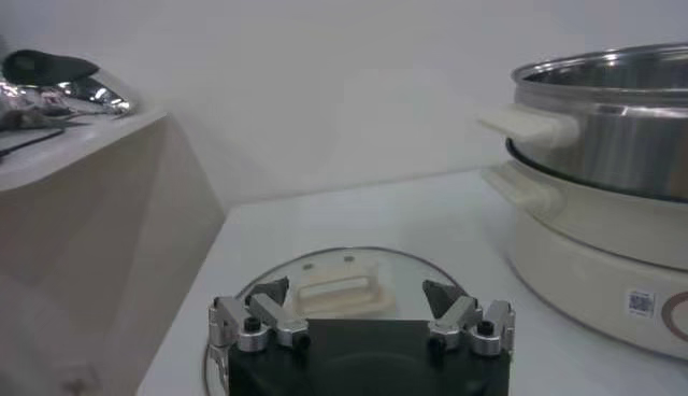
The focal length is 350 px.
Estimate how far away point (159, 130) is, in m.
0.64
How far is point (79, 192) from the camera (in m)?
0.68
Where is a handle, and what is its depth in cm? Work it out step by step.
Pixel: (535, 127)
Edges: (480, 114), (577, 137)
Size in the image = √((577 - 480)² + (137 - 114)²) = 100 px
Actual size ≈ 8.5 cm
Depth = focal length · actual size / size in the image = 350 · 8.5 / 100 = 29.8 cm
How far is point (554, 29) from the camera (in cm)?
60.1
